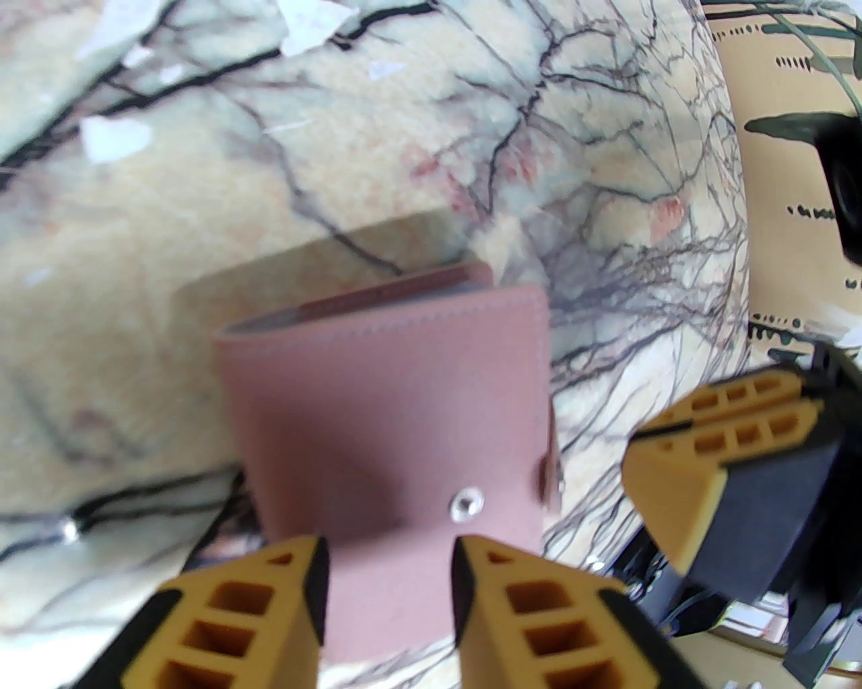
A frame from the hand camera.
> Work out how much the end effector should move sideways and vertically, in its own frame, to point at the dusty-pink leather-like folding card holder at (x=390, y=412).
right: 0.6 cm, then up: 2.6 cm
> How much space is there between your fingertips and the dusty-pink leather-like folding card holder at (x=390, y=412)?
2.9 cm
